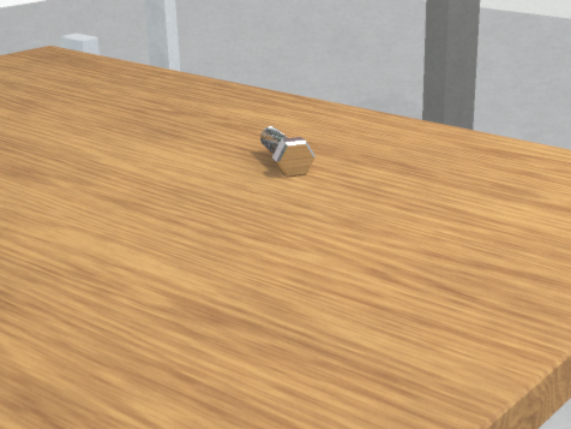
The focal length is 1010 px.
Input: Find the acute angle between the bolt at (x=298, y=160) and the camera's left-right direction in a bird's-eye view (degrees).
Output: 71
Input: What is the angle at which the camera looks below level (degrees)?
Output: 21
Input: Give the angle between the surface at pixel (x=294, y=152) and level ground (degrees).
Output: 90
